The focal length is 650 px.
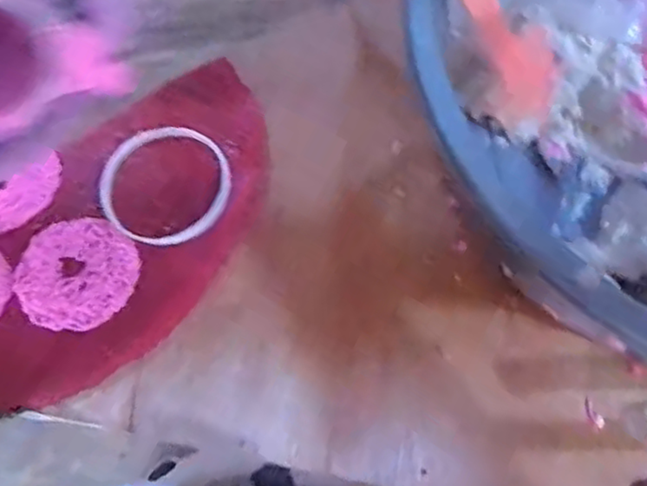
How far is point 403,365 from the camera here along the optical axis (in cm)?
47.0

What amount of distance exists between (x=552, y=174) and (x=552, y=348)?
134 mm

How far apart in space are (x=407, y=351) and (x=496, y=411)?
0.070 meters

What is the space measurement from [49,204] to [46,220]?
1.1 centimetres

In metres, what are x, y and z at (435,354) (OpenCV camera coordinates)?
(0.079, 0.073, 0.470)

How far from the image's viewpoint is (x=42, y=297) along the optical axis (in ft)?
1.525

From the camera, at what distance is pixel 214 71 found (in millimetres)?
517

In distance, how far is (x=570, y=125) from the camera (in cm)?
50.5

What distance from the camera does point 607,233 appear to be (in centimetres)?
48.5

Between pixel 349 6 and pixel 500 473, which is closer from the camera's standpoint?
pixel 500 473

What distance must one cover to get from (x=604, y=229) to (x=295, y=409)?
0.852ft

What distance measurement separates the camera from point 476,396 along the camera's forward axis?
463 mm

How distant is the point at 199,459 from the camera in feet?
1.478

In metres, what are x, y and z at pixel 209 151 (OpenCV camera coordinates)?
(-0.082, -0.069, 0.473)

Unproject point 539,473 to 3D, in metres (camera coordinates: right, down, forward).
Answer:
(0.143, 0.147, 0.457)

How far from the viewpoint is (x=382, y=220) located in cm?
49.2

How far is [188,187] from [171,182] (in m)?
0.013

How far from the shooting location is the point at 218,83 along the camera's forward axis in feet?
1.697

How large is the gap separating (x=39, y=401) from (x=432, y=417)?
0.257m

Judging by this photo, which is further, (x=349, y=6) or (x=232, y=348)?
(x=349, y=6)
